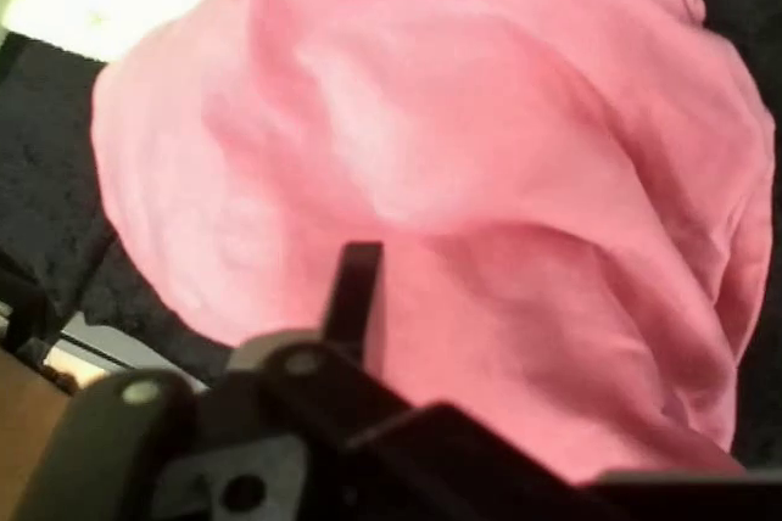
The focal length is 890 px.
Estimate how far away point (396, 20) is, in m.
0.236
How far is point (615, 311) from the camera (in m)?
0.245
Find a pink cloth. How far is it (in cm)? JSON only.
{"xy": [446, 88], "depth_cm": 23.9}
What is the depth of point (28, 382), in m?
0.784
